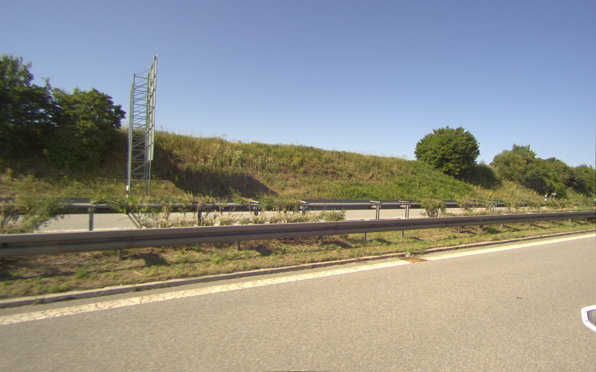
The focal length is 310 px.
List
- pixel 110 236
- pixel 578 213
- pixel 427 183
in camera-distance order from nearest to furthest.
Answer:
pixel 110 236
pixel 578 213
pixel 427 183

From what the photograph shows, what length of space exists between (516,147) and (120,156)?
66.5 m

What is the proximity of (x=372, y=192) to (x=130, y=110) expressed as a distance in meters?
21.3

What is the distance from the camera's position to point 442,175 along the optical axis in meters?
40.5

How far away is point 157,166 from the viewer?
22.3 metres

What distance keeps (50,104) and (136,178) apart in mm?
8291

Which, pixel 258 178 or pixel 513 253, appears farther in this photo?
pixel 258 178

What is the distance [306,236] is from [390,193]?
25713mm

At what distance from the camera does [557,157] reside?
64657 mm

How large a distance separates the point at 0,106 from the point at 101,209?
18502 millimetres

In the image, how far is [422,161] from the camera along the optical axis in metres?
41.9

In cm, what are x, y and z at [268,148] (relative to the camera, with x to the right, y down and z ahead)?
(-312, -366, 2954)

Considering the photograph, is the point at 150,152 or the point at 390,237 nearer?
the point at 390,237

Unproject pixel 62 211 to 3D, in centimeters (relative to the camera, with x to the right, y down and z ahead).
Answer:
(-428, 40, 551)

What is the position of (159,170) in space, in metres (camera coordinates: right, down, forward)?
(-10.05, -1.20, 21.74)

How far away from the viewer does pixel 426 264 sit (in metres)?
6.29

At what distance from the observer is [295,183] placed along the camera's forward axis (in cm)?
2687

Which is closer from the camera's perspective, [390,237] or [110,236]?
[110,236]

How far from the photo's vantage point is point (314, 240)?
714 cm

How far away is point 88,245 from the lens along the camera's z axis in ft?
14.7

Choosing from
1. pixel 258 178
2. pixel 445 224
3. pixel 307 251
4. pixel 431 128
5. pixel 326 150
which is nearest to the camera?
pixel 307 251

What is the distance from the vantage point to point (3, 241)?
4089mm

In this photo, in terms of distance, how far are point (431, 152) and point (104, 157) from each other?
37.7 meters
